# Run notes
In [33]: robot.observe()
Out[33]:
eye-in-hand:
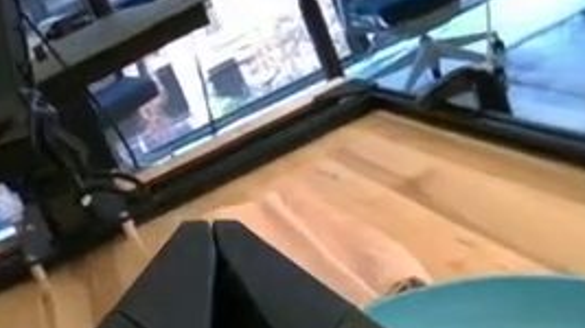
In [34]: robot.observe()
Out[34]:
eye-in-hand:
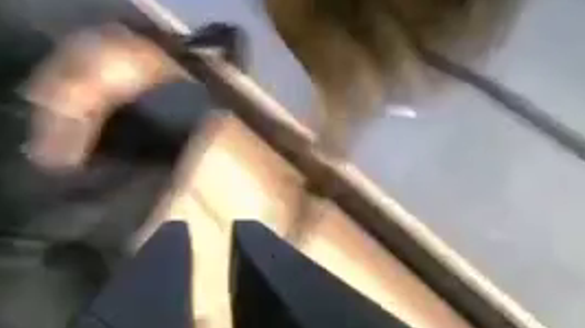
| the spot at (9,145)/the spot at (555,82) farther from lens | the spot at (555,82) |
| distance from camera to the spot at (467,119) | 216 centimetres |
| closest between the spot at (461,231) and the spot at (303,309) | the spot at (303,309) |
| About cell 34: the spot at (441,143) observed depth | 206 centimetres |
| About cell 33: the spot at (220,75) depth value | 363 centimetres |
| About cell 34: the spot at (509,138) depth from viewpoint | 212 centimetres |
